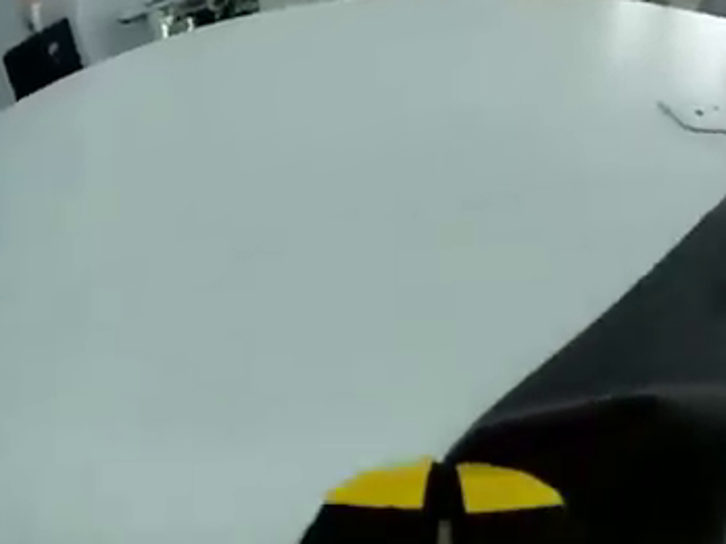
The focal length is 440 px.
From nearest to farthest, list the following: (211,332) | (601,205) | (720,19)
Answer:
1. (211,332)
2. (601,205)
3. (720,19)

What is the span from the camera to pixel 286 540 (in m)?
0.119

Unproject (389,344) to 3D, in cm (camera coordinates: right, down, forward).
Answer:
(1.0, 2.8, 16.8)

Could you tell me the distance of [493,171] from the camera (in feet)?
0.791

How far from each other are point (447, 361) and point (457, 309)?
2.6cm

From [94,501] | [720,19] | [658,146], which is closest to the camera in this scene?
[94,501]

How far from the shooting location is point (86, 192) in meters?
0.306

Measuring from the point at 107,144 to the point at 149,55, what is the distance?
417mm

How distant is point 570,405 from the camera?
0.119 meters

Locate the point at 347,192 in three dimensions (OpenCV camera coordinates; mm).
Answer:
(-9, -44, 244)

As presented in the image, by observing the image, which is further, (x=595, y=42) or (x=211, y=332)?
(x=595, y=42)

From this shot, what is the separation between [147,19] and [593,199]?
8.637ft

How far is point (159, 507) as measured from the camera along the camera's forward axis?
130 millimetres

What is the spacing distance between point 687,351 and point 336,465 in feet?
0.427

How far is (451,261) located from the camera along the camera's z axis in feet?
0.639

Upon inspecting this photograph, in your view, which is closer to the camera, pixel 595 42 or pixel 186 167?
pixel 186 167

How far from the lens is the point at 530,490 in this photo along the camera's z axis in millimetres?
87

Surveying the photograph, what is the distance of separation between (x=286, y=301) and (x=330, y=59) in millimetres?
335

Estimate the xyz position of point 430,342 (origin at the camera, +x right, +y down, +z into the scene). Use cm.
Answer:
(2.6, 2.7, 16.5)

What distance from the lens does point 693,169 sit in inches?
8.85

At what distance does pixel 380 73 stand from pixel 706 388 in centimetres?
36.1

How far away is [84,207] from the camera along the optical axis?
29.0 centimetres
